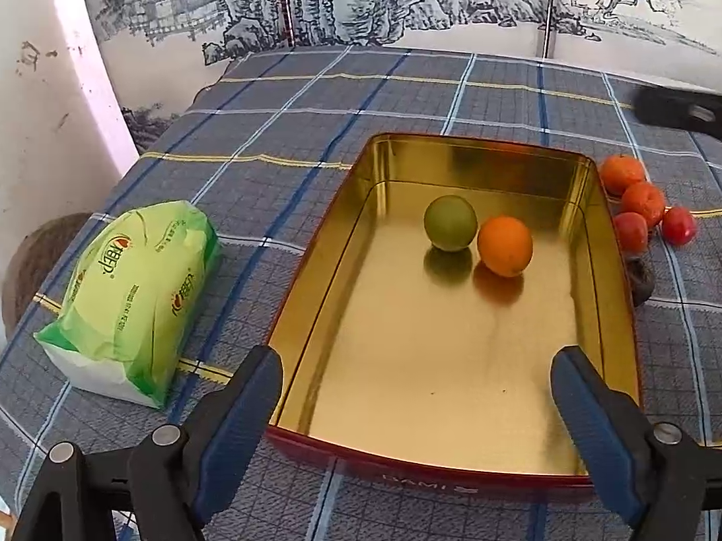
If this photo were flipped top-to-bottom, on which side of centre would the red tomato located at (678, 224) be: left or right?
right
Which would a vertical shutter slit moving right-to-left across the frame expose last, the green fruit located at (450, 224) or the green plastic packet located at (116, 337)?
the green plastic packet
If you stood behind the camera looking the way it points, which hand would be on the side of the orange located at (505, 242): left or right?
right
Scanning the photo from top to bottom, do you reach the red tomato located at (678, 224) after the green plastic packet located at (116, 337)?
no
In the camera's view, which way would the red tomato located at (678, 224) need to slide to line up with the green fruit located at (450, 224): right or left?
left
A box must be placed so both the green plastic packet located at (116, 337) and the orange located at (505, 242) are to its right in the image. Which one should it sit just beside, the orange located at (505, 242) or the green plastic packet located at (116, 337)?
the green plastic packet
